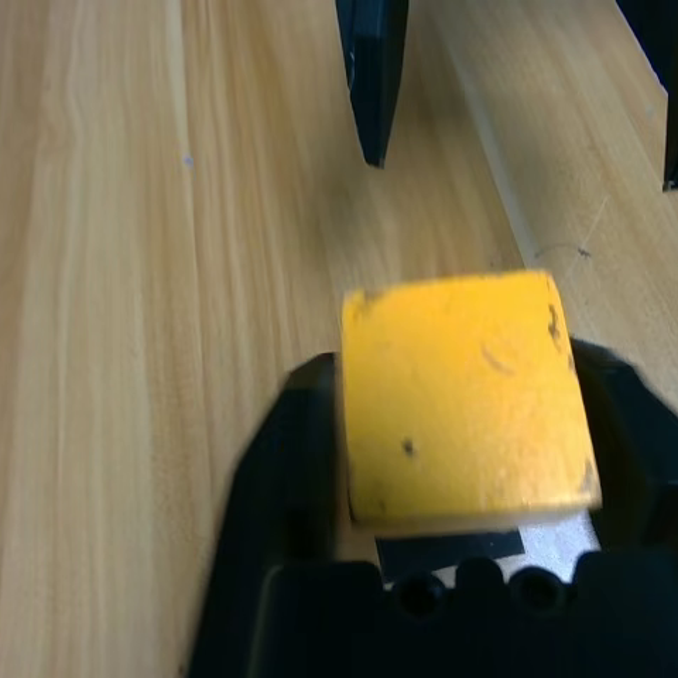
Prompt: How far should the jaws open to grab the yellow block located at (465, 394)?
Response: roughly 4.1 cm

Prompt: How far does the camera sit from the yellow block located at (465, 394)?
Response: Approximately 9.8 cm.

